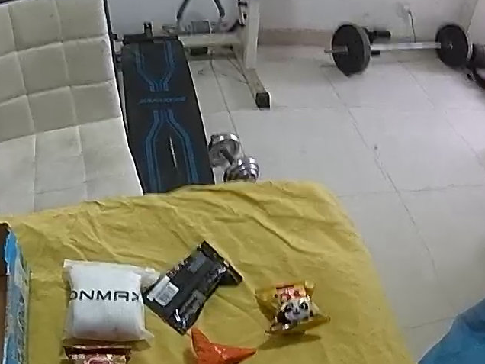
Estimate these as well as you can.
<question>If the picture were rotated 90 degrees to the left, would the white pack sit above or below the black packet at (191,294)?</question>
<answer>below</answer>
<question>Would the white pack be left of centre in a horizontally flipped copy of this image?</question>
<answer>no</answer>
